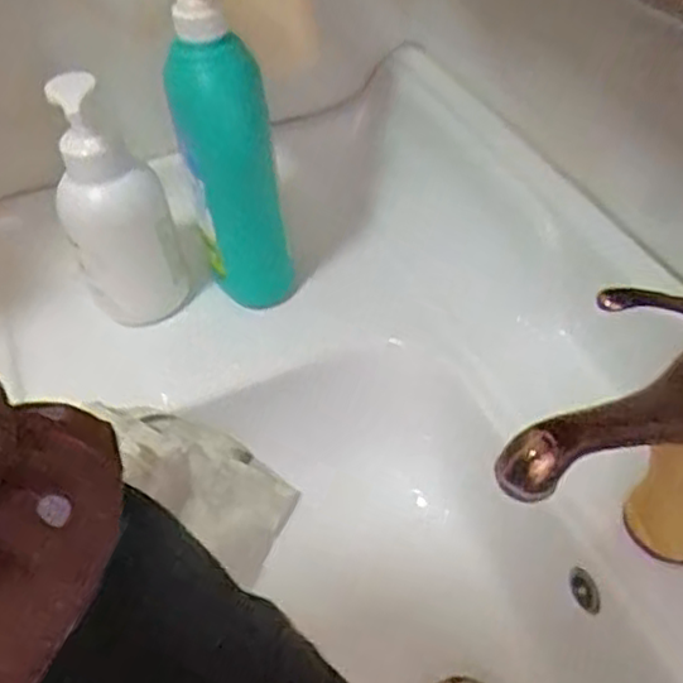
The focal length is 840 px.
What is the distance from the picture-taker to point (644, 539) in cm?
51.0

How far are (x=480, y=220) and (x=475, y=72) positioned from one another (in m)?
0.123

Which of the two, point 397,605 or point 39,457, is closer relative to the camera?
point 39,457

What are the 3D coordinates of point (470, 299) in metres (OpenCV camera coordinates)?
(0.104, -0.033, 0.673)

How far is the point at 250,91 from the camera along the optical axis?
23.83 inches

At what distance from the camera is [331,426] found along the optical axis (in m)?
0.675

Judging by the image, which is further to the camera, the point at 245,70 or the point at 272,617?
the point at 245,70

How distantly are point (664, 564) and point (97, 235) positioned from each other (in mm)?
477

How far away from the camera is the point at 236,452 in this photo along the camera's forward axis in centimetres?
66.1

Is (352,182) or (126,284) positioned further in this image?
(352,182)

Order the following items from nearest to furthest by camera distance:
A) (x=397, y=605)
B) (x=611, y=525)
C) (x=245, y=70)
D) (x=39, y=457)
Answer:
(x=39, y=457) < (x=611, y=525) < (x=245, y=70) < (x=397, y=605)

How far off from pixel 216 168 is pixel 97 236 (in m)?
0.109

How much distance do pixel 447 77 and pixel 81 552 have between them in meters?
0.617

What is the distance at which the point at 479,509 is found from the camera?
619 millimetres

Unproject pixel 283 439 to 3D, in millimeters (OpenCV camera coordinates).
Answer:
(-47, 81, 686)

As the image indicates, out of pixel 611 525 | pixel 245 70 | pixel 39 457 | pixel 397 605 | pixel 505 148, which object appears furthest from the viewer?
pixel 505 148

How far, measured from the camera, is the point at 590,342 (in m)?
0.608

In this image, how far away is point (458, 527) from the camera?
2.070 feet

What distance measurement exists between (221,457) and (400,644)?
202 mm

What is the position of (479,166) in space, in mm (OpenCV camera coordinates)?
(125, -159, 758)

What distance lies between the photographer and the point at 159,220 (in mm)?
718

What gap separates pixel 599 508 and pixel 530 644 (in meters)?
0.123

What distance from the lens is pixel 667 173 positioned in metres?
0.697
